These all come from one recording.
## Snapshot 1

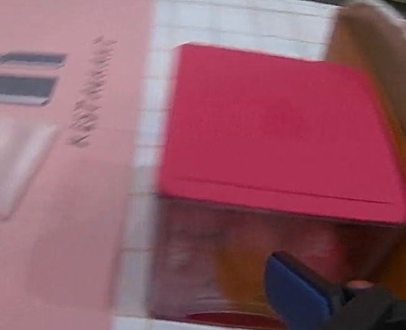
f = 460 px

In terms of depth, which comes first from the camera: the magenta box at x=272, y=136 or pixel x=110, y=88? the magenta box at x=272, y=136
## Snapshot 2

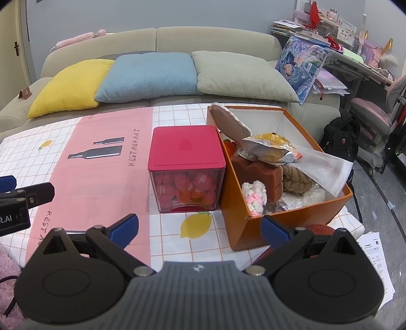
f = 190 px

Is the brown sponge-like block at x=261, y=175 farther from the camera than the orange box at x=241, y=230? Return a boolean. true
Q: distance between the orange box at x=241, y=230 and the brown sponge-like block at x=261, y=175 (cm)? ~10.9 centimeters
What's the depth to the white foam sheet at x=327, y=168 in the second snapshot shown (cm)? ~28.8 centimeters
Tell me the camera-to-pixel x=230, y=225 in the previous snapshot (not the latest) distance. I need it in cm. ~20.9 centimeters
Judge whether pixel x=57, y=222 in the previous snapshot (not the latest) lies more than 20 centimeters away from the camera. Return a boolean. true
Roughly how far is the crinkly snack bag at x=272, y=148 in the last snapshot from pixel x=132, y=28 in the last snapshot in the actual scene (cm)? ~147.7 centimeters
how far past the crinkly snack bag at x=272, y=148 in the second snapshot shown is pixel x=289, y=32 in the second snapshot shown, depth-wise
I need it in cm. ~74.0 centimeters
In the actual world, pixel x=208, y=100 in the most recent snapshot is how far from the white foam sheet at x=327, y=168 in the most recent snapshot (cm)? ~54.0 centimeters
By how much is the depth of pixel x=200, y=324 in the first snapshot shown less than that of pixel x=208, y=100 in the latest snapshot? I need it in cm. 43.9 centimeters
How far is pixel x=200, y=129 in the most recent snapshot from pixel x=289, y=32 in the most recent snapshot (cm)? ~135.2 centimeters
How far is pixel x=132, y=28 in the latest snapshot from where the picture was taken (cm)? ~108.2 centimeters
